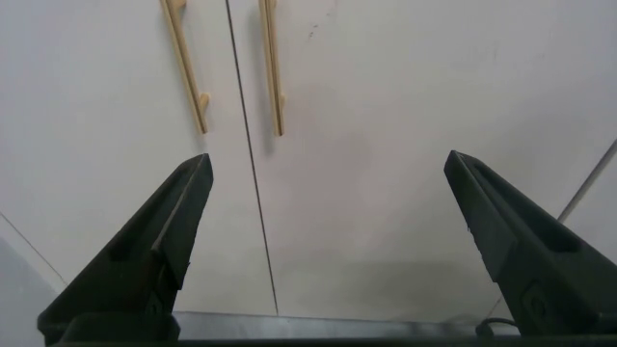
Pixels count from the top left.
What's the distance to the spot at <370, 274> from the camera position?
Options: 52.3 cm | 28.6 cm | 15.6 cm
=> 52.3 cm
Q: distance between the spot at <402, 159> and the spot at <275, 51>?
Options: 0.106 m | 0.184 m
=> 0.184 m
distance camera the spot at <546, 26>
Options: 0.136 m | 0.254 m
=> 0.254 m
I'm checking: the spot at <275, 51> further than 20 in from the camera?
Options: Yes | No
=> No
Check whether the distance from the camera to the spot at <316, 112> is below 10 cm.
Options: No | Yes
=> No
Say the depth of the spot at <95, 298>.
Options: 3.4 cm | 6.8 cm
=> 6.8 cm
